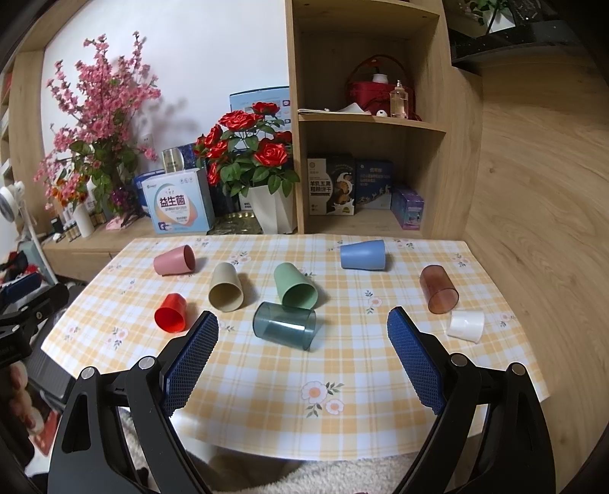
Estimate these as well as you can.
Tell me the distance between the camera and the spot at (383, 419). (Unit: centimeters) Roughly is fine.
~26 centimeters
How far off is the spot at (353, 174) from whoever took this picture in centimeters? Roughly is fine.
~80 centimeters
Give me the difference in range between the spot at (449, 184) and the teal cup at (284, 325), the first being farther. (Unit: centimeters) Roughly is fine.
~22 centimeters
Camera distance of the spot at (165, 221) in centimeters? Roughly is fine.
~83 centimeters
